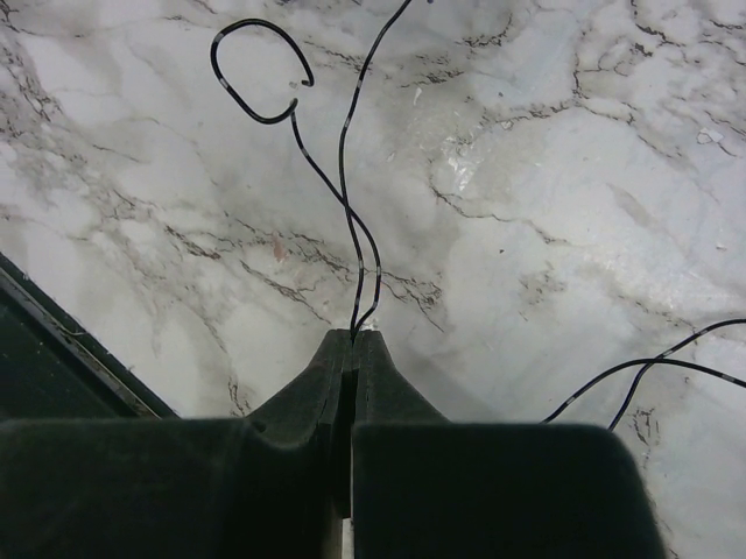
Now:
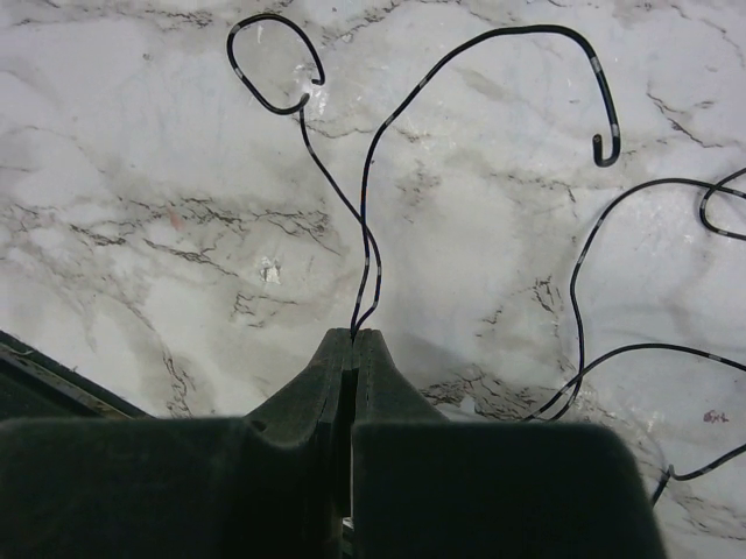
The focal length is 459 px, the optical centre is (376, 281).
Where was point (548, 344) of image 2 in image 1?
hidden
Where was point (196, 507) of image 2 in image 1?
on the gripper
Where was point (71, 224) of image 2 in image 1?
[167, 225]
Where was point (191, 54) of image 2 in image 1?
[340, 95]
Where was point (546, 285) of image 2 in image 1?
[645, 417]
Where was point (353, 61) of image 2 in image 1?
[507, 149]
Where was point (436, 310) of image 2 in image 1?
[528, 411]
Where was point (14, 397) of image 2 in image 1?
[57, 378]
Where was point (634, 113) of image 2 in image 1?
out of view
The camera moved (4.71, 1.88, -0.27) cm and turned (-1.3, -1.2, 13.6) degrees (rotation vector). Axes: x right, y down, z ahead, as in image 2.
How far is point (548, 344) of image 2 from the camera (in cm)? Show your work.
Same point in image 1: hidden, so can't triangulate
Estimated depth ≈ 16.5 cm
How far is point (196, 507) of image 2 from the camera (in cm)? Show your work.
Same point in image 1: it moves with the camera, so can't triangulate
Estimated depth ≈ 3.0 cm
